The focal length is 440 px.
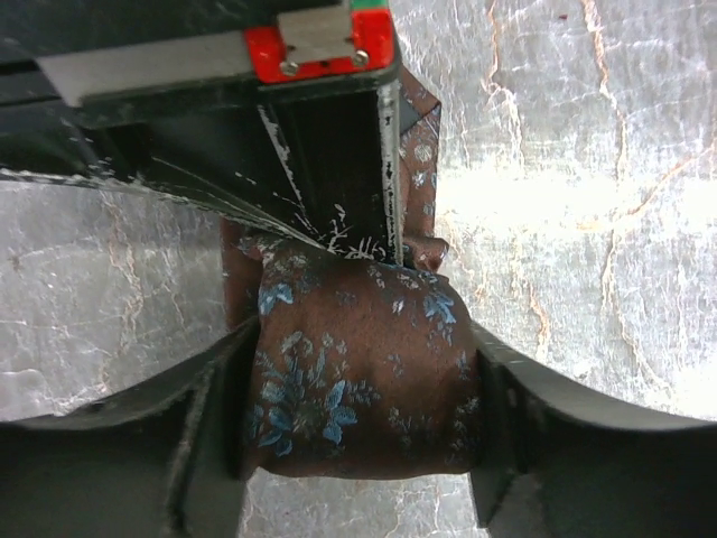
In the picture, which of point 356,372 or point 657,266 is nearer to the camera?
point 356,372

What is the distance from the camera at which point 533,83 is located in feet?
0.529

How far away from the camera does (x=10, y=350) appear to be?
0.513ft

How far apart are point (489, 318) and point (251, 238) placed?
0.293 feet

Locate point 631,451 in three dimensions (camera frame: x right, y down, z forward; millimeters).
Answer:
(30, 21, 49)

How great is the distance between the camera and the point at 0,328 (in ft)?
0.512

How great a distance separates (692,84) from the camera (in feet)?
0.536

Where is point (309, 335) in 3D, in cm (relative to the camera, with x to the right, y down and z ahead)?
(-1.4, 1.6, 10.9)

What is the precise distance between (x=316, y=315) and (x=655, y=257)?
0.437ft

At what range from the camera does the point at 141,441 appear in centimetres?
6.4

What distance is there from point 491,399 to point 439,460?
1.9cm

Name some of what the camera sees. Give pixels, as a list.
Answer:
- maroon-brown tie [359,382]

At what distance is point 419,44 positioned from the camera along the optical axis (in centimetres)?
16.0

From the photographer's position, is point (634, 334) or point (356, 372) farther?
point (634, 334)

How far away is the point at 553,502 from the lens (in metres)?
0.070

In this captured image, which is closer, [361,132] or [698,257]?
[361,132]

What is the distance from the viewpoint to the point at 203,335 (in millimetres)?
159

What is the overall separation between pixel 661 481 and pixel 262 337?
0.086m
